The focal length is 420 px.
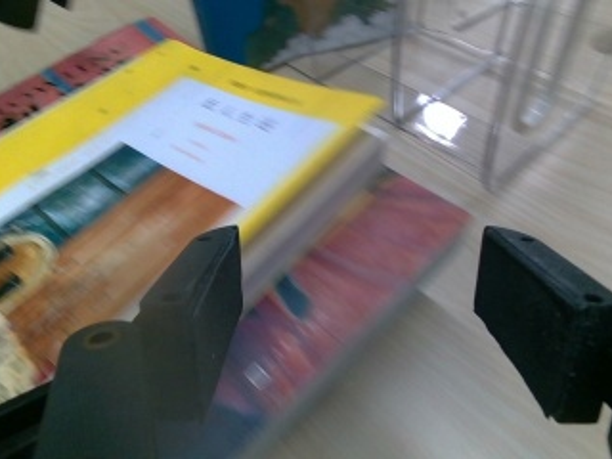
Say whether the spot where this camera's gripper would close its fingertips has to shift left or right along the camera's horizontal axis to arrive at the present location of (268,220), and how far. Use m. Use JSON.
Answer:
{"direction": "left", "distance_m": 0.026}

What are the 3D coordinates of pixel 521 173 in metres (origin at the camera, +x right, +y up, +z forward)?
(0.130, 0.034, 0.245)

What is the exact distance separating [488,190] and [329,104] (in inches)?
4.97

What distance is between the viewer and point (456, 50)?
0.333 meters

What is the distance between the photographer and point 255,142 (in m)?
0.160

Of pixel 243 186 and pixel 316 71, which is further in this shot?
pixel 316 71

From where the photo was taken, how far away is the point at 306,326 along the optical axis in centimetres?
13.8

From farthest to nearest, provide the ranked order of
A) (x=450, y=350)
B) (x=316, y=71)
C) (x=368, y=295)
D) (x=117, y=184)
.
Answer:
(x=316, y=71), (x=450, y=350), (x=117, y=184), (x=368, y=295)

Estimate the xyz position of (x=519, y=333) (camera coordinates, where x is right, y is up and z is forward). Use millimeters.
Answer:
(43, -21, 82)

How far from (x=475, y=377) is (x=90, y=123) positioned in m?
0.205

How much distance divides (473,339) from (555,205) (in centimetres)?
10.0

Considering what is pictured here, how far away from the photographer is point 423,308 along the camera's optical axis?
19.8 centimetres

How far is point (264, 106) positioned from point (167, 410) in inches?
5.16

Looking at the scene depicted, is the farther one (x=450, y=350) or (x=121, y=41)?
(x=121, y=41)

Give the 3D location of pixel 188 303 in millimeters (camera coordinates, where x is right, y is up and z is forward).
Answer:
(-19, -12, 68)

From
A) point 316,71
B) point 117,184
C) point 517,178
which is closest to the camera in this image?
point 117,184

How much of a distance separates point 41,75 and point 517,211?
284 millimetres

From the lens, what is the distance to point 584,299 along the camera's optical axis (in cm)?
6.6

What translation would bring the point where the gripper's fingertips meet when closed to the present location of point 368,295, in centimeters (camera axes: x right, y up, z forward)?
(0.8, -1.6, 3.0)

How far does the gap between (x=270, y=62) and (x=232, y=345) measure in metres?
0.261

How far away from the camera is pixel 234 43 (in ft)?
1.012

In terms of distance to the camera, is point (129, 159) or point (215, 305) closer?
point (215, 305)

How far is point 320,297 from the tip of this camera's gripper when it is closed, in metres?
0.037

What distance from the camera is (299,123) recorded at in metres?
0.160

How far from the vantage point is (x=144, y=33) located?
0.855 feet

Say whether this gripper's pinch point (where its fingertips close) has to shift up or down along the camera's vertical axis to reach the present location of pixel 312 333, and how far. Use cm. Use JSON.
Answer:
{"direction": "down", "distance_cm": 2.8}

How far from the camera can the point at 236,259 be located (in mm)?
92
